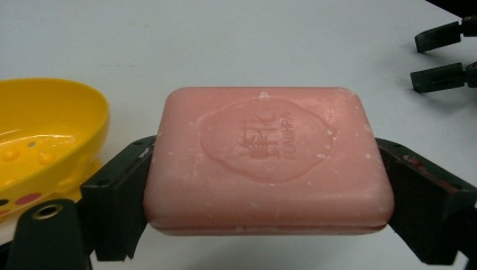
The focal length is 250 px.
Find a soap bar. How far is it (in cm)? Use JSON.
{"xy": [267, 167], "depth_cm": 6.7}
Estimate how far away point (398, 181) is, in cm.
7.2
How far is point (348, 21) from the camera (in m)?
0.328
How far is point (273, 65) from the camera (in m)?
0.259
